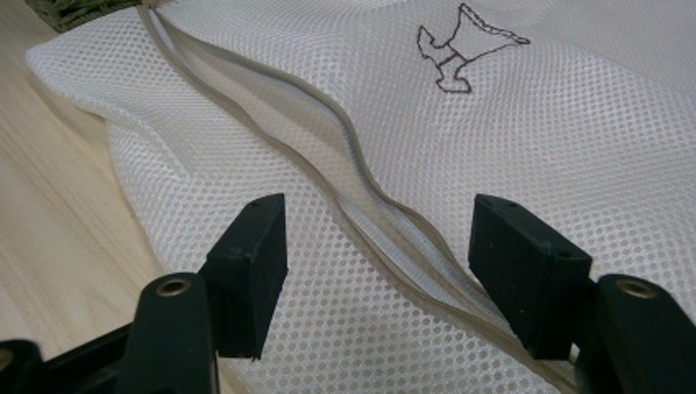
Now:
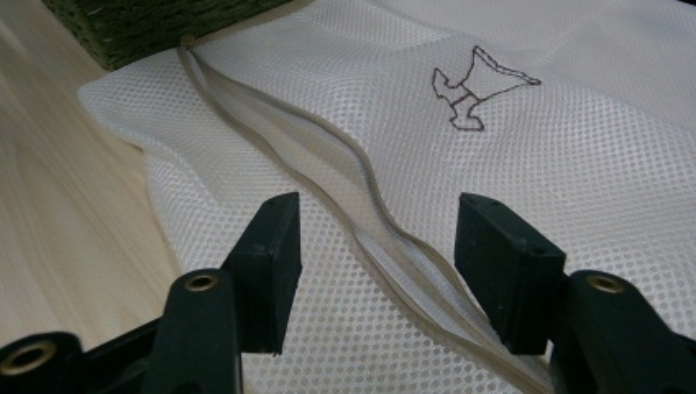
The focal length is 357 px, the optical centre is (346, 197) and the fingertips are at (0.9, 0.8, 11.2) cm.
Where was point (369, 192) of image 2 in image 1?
[353, 158]
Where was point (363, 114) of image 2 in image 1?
[344, 74]
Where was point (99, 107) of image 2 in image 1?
[51, 72]
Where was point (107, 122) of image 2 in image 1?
[61, 88]
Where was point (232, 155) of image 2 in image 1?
[204, 122]
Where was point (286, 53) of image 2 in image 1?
[259, 11]
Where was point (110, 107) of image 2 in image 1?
[64, 72]
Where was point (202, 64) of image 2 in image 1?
[167, 24]
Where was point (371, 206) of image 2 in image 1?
[355, 172]
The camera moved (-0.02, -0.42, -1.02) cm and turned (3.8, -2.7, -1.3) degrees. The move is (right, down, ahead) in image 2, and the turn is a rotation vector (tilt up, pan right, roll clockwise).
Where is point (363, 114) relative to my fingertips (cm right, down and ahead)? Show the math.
In image 1: (344, 74)
Lens distortion: small
With the camera's turn undone = (344, 74) rotated by (-3.8, 2.7, 1.3) degrees = (363, 100)
Parallax in y = 100 - 114 = -14 px
Pixels from centre = 100 - 197 = -97 px
Depth = (focal length * move down - pixels from centre * move ahead) / parallax = (357 * (-0.42) - (-97) * (-1.02)) / (-14) = (-149.94 - 98.94) / (-14) = -248.88 / (-14) = 17.8 cm
Right of the camera = (x - centre x) * depth / focal length = (363 - 346) * 17.8 / 357 = 0.8 cm
Down from the camera = (y - centre y) * depth / focal length = (114 - 197) * 17.8 / 357 = -4.1 cm
Offset = (right, down, depth) - fingertips = (0.8, -4.1, 17.8) - (0.9, 0.8, 11.2) = (-0.1, -4.9, 6.6) cm
Between the fingers? no
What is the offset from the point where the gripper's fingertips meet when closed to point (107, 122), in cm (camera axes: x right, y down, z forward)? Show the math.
In image 1: (61, 88)
Lens distortion: small
With the camera's turn undone = (61, 88) rotated by (-3.8, 2.7, 1.3) degrees = (94, 111)
Parallax in x = 94 - 107 = -13 px
Pixels from centre = 94 - 346 = -252 px
Depth = (focal length * move right - pixels from centre * move ahead) / parallax = (357 * (-0.02) - (-252) * (-1.02)) / (-13) = (-7.14 - 257.04) / (-13) = -264.18 / (-13) = 20.3 cm
Right of the camera = (x - centre x) * depth / focal length = (107 - 346) * 20.3 / 357 = -13.6 cm
Down from the camera = (y - centre y) * depth / focal length = (122 - 197) * 20.3 / 357 = -4.3 cm
Offset = (right, down, depth) - fingertips = (-13.6, -4.3, 20.3) - (0.9, 0.8, 11.2) = (-14.5, -5.1, 9.1) cm
Between the fingers? no
